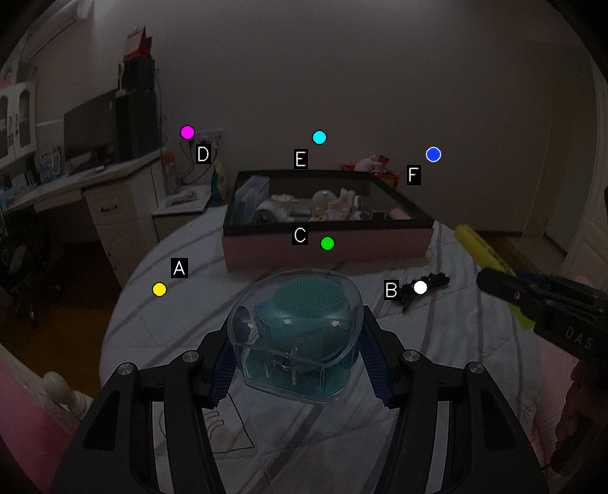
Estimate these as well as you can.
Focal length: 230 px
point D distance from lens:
116.7 centimeters
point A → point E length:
133.3 centimeters
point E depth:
130.6 centimeters
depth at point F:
143.6 centimeters
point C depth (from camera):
27.3 centimeters
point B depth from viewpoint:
23.8 centimeters
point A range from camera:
22.7 centimeters
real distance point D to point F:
170.0 centimeters
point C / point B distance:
12.1 centimeters
